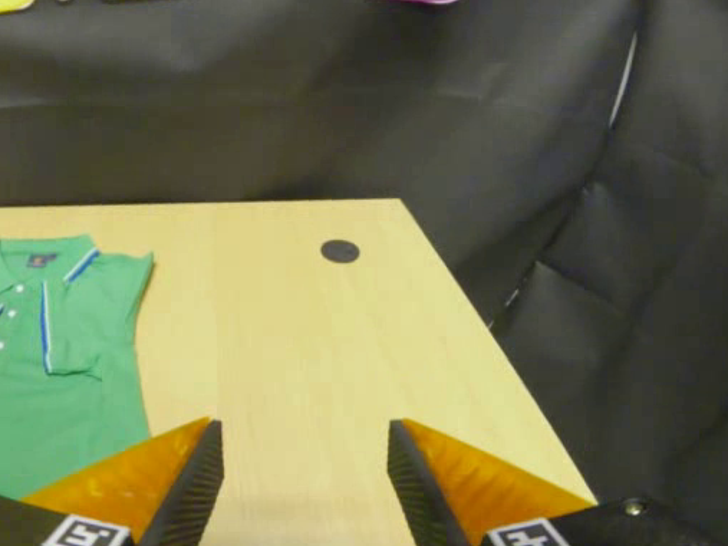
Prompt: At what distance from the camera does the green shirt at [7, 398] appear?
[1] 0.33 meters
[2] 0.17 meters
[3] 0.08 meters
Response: 1

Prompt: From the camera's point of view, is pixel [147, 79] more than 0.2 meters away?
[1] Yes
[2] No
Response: 1

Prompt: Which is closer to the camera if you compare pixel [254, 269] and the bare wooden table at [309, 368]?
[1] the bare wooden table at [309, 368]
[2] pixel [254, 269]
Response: 1

